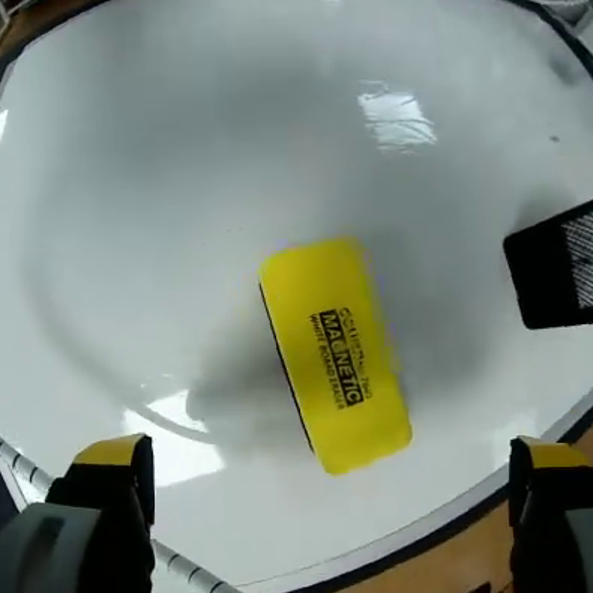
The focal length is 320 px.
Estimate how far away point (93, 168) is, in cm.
15.0
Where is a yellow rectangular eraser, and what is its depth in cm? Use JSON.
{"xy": [319, 294], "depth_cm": 14.4}
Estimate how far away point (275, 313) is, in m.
0.14
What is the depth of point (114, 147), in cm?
15.4
